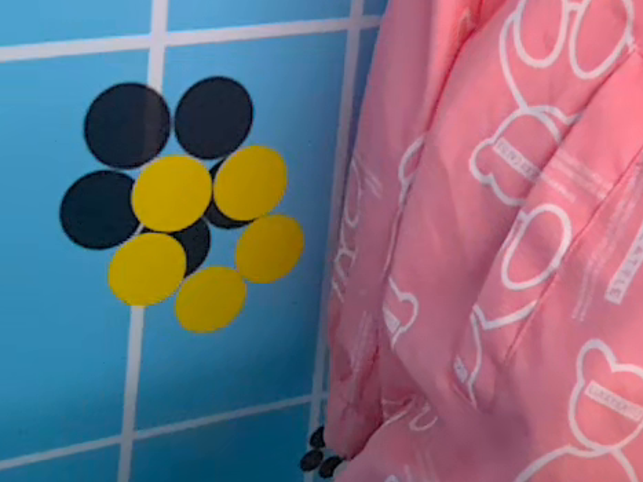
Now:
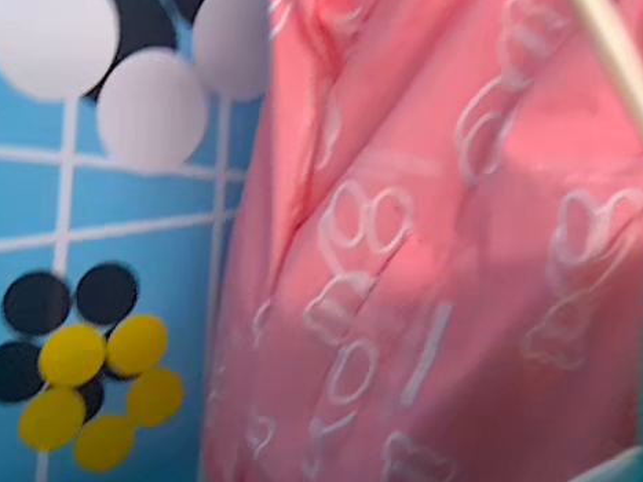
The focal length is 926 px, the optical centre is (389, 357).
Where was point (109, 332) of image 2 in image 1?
[216, 166]
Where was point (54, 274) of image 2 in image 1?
[149, 88]
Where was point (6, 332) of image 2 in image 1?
[90, 160]
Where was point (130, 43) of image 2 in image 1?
out of view
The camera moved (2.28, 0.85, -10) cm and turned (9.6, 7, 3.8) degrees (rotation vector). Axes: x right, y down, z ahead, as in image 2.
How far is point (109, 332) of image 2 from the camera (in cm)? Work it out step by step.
Match in image 1: (216, 166)
Lens distortion: small, but non-square pixels can throw off triangulation
Depth by eye: about 48.9 cm
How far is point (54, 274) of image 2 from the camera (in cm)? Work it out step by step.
Match in image 1: (149, 88)
Lens distortion: small, but non-square pixels can throw off triangulation
Depth by eye: about 45.9 cm
